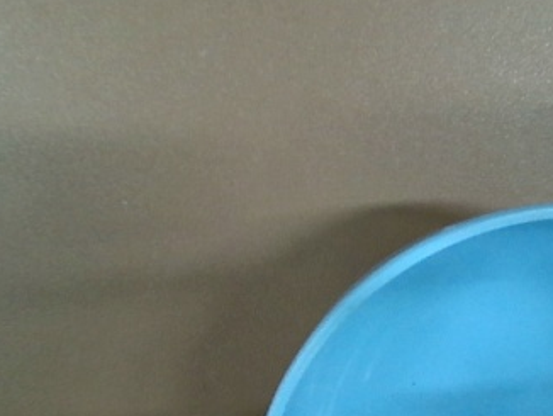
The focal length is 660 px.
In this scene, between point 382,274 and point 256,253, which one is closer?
point 382,274

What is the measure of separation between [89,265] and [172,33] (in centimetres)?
6.6

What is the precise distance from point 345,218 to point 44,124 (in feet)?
0.272

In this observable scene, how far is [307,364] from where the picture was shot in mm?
132

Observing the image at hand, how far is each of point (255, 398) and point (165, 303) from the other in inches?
1.50

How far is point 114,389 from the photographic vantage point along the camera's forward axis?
0.625ft

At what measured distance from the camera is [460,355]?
176 mm

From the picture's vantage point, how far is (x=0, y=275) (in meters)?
0.187

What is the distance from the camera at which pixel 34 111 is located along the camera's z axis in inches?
7.15

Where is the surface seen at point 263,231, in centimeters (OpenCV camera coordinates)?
(-0.3, 0.7, 18.4)

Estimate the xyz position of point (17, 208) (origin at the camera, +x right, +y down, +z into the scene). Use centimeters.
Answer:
(-6.9, 0.0, 18.5)

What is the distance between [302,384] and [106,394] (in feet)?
0.244

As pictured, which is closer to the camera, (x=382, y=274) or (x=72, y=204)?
(x=382, y=274)

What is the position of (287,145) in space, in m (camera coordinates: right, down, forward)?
(0.003, -0.017, 0.181)

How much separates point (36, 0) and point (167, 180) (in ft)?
0.179

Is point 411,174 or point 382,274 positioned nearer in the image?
point 382,274

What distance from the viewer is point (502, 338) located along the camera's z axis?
0.574 ft

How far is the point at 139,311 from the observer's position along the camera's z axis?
187mm

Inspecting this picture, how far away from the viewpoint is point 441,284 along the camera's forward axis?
170mm

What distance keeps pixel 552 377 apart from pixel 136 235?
0.123 m

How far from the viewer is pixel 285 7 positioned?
0.177 m
